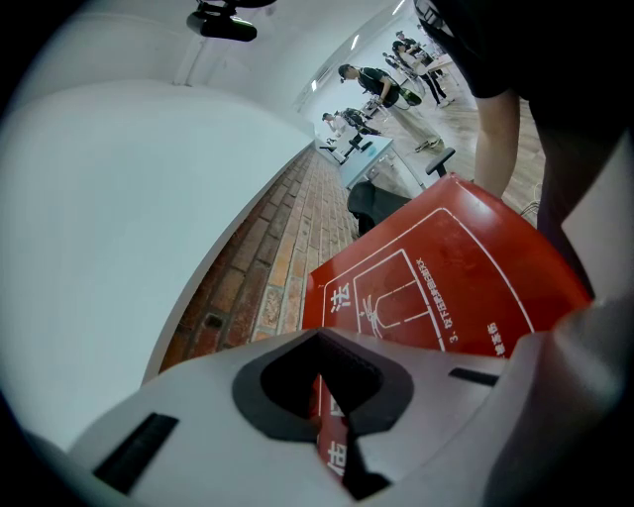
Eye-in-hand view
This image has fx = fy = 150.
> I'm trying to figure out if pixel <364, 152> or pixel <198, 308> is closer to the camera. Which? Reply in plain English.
When pixel <364, 152> and pixel <198, 308> are compared by distance to the camera, the closer is pixel <198, 308>.
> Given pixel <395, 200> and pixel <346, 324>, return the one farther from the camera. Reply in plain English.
Of pixel <395, 200> and pixel <346, 324>, the more remote from the camera is pixel <395, 200>.
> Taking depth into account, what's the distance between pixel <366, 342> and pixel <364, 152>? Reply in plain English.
The segment joining pixel <366, 342> and pixel <364, 152> has a length of 254.3 centimeters.
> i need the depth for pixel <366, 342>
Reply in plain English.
The image puts pixel <366, 342> at a depth of 8.1 centimeters.
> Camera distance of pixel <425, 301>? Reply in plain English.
Measured from the camera, pixel <425, 301> is 6.8 centimeters away.
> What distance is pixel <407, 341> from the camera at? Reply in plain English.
Pixel <407, 341> lies at roughly 7.2 centimeters from the camera.
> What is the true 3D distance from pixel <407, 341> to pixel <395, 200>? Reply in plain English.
The distance from pixel <407, 341> to pixel <395, 200> is 106.4 centimeters.
